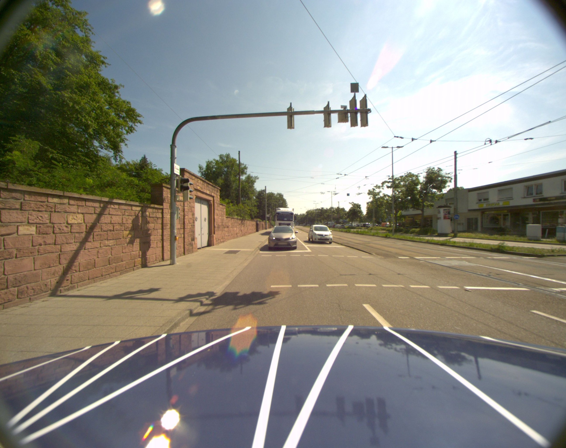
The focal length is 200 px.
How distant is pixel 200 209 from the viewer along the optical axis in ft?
37.6

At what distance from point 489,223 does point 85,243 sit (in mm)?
43763

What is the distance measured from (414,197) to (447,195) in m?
8.53

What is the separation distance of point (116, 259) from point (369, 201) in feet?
142

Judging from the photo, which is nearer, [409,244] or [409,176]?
[409,244]

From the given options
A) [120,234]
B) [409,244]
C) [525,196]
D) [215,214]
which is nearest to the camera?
[120,234]

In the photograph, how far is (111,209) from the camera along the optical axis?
17.6 feet

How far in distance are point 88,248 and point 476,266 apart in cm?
1284

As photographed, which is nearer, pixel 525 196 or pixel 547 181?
pixel 547 181

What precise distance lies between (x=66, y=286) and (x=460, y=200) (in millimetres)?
44052

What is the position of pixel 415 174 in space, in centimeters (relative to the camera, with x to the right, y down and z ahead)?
(2183, -849, 3297)

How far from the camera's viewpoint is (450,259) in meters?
9.17

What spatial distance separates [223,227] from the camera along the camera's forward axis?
14.8 metres

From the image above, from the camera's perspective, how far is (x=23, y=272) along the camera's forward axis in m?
3.56

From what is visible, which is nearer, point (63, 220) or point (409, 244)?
point (63, 220)

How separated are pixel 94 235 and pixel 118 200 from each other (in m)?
2.65

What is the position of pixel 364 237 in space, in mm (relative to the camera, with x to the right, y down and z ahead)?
(9895, 1333, 24361)

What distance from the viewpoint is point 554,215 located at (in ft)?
78.7

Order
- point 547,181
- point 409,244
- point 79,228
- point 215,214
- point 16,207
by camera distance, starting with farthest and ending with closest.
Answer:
point 547,181
point 409,244
point 215,214
point 79,228
point 16,207

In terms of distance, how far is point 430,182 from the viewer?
31.0 metres

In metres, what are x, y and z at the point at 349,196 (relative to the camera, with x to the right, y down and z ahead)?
(8.44, -3.88, 25.68)

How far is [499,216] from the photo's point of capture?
101ft

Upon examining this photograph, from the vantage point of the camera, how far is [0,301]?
3265 mm
